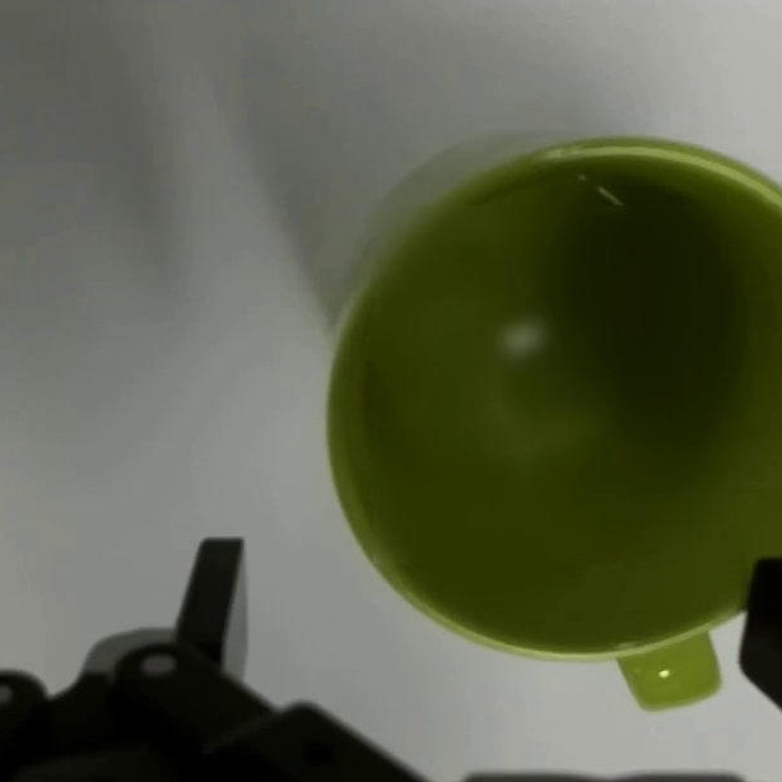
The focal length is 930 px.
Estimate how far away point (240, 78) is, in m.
0.217
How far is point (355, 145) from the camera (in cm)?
22.1
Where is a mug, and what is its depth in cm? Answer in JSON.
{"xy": [589, 406], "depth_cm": 23.9}
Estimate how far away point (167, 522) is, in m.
0.259
